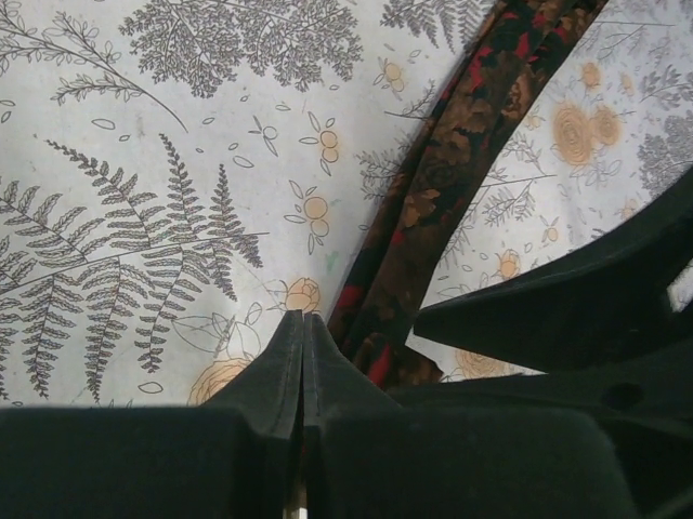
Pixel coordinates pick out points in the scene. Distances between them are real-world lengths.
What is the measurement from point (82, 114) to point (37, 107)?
0.016 m

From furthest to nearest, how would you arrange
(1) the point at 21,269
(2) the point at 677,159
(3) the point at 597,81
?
1. (2) the point at 677,159
2. (3) the point at 597,81
3. (1) the point at 21,269

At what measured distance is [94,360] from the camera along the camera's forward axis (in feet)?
0.563

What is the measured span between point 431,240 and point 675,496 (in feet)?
0.459

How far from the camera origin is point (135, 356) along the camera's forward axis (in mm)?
179

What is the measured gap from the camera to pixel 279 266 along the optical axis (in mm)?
215

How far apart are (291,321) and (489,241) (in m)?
0.183

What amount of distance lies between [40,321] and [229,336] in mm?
72

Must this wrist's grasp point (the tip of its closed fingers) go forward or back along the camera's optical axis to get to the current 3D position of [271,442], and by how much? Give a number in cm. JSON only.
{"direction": "back", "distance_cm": 10.6}

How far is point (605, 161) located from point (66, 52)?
0.348 meters

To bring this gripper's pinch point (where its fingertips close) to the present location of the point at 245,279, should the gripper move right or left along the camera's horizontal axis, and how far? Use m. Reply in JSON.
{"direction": "left", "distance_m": 0.032}

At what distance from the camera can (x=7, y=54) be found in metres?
0.167

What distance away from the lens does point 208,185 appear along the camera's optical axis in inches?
7.93

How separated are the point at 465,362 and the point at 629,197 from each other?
0.673ft

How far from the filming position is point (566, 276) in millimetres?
176

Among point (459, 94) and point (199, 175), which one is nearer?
point (199, 175)

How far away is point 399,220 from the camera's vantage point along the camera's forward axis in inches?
9.24

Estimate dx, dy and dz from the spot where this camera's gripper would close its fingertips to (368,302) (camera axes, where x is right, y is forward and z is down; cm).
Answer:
(2.3, 7.4, 0.0)

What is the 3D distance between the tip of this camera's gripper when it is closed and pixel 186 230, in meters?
0.079

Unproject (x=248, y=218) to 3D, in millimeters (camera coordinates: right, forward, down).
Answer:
(-45, 209, -18)

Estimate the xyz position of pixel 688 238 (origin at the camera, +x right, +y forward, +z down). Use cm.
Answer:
(11.0, 15.7, -0.7)

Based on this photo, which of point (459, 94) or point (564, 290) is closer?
point (564, 290)

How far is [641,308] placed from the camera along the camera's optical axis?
0.576 ft

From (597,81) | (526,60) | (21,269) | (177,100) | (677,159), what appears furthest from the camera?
(677,159)

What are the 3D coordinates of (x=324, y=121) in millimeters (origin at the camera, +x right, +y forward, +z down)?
(-12, 235, -69)

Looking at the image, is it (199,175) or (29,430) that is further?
(199,175)

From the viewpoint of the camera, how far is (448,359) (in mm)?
259
